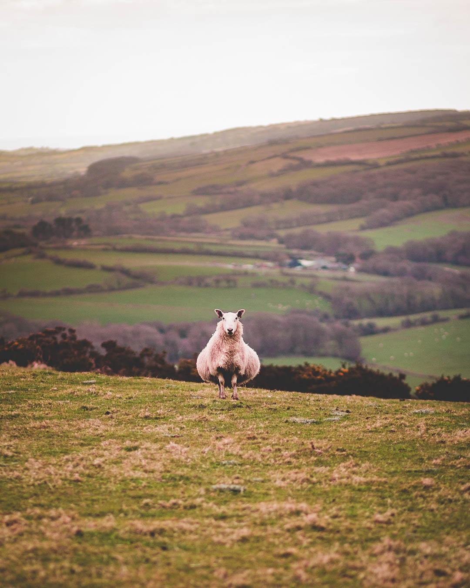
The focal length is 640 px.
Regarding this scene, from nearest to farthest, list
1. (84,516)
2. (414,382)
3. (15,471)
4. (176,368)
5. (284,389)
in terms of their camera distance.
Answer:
(84,516)
(15,471)
(284,389)
(176,368)
(414,382)

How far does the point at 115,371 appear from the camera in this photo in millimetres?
32375

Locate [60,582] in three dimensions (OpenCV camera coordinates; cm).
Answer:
(-226, 375, 833)

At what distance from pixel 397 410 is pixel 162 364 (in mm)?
17339

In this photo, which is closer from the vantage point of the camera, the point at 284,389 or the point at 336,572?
the point at 336,572

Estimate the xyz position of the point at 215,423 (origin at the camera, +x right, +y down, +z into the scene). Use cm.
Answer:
(-51, 337, 1675)

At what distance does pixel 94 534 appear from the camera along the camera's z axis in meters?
9.75

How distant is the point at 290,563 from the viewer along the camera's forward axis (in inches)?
354

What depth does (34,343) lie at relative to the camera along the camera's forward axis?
109 feet

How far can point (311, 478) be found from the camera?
1259 cm

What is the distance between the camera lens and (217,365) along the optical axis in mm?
19375

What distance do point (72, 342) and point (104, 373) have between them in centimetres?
746

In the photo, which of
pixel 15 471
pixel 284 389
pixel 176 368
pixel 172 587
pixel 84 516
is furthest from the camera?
pixel 176 368

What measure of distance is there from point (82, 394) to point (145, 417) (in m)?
3.83

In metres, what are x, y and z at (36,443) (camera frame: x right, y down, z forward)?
(-4.49, 3.39, 14.55)

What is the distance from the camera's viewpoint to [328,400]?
22.2 metres

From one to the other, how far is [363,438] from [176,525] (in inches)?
277

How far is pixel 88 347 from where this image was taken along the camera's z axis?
35125mm

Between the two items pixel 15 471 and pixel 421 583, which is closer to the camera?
pixel 421 583

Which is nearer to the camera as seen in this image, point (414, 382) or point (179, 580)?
point (179, 580)

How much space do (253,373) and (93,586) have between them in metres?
12.3

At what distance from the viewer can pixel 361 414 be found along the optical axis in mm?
19375

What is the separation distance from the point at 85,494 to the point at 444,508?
249 inches
